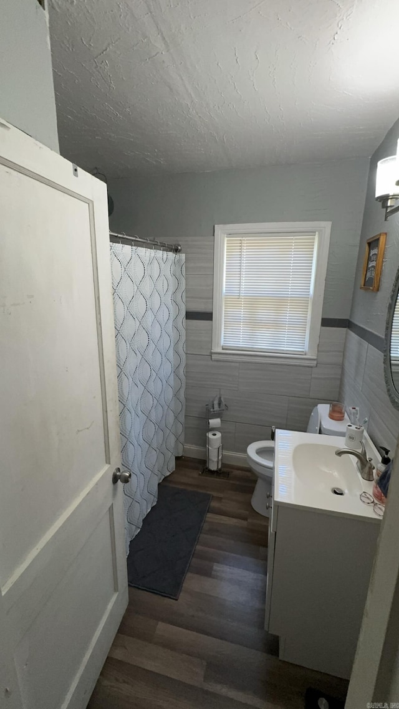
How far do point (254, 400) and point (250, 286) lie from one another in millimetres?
948

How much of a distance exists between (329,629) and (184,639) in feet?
2.15

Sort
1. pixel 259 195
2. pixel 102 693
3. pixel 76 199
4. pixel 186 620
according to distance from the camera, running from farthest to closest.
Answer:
pixel 259 195 → pixel 186 620 → pixel 102 693 → pixel 76 199

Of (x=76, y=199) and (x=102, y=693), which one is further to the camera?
(x=102, y=693)

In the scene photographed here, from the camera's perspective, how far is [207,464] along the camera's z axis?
2.61 m

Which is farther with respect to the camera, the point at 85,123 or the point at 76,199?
the point at 85,123

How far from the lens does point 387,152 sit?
1.63 m

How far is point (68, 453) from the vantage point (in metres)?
0.92

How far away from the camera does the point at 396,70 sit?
46.1 inches

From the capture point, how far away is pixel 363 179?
201 cm

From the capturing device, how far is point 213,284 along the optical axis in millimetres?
2445

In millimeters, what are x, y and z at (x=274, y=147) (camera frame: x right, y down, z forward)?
(468, -1288, 1863)

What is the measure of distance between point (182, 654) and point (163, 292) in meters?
1.97

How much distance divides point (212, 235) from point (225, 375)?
3.79 ft

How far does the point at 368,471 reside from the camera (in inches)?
50.8

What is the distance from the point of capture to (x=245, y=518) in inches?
83.1

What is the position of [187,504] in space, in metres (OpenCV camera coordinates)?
(-0.09, 1.12, 2.23)

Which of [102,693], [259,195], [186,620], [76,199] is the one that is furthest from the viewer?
[259,195]

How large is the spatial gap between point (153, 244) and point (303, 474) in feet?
5.83

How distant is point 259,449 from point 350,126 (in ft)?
6.85

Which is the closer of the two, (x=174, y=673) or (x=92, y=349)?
(x=92, y=349)

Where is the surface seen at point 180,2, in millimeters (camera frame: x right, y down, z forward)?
(-57, -1055, 895)

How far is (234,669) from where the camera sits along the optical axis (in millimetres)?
1283
